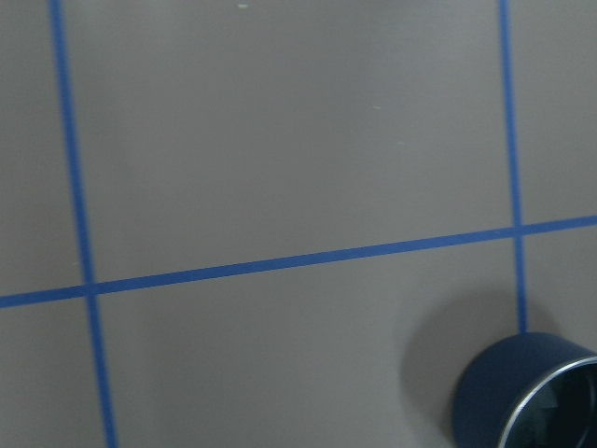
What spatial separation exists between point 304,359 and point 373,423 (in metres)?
0.096

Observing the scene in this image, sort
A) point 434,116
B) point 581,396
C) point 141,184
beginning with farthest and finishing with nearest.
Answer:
point 581,396, point 434,116, point 141,184

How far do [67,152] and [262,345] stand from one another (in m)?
0.242

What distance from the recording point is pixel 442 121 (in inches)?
16.15

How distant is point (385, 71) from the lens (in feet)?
1.310

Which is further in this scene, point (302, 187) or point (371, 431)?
point (371, 431)

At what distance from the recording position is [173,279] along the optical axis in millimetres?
389

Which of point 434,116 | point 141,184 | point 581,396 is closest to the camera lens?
point 141,184

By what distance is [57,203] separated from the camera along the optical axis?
0.372 metres

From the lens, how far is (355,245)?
1.341 ft

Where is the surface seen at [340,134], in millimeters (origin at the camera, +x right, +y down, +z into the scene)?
(39, -84, 399)

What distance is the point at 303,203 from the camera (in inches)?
15.72

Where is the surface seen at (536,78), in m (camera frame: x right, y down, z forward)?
(0.231, -0.143, 0.419)

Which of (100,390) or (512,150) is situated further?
(512,150)

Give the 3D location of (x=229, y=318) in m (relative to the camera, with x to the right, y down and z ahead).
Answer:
(-0.063, 0.085, 0.398)

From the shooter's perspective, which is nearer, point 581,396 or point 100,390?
point 100,390

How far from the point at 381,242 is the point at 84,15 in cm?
32.6

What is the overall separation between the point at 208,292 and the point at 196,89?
7.13 inches

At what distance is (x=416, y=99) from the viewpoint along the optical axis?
0.405 meters

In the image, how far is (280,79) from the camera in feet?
1.272

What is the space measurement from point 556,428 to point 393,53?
416 mm

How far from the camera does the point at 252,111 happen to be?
0.387m

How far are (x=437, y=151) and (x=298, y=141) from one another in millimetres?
133
